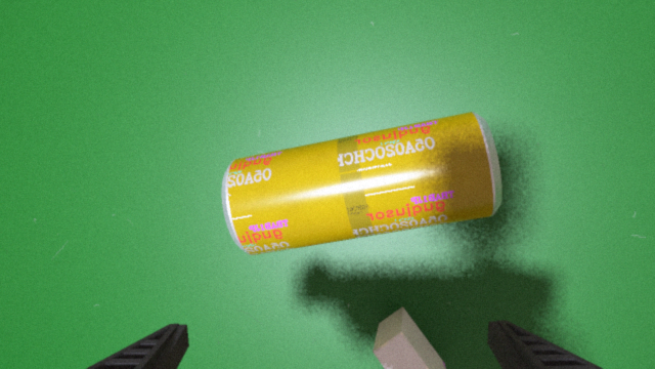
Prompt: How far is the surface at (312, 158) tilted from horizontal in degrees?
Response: 40 degrees

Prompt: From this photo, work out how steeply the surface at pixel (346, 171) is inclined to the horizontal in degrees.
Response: 15 degrees

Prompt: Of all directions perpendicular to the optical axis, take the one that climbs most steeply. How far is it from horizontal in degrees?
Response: 10 degrees

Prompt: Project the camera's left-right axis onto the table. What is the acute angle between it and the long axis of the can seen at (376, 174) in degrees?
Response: 10 degrees

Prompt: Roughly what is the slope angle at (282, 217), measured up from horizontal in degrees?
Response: 21 degrees

